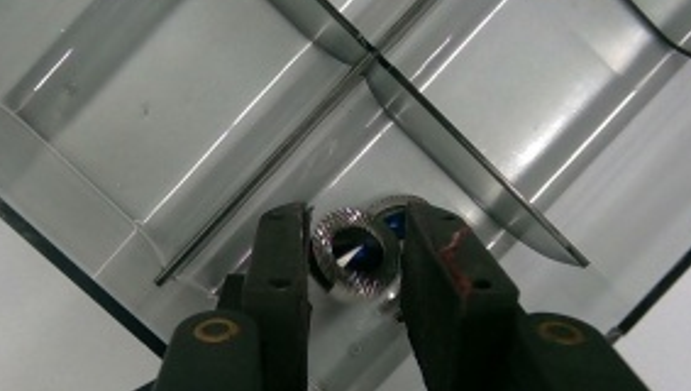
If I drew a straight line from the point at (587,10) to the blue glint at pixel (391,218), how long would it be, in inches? Close to 2.9 inches.
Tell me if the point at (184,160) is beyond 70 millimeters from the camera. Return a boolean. true
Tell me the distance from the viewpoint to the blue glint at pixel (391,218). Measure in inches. 4.0 inches, roughly.
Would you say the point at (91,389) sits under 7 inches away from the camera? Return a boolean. true
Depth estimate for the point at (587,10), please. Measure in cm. I'd say 13.1 centimeters.
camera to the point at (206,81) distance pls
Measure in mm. Close to 119 millimeters.
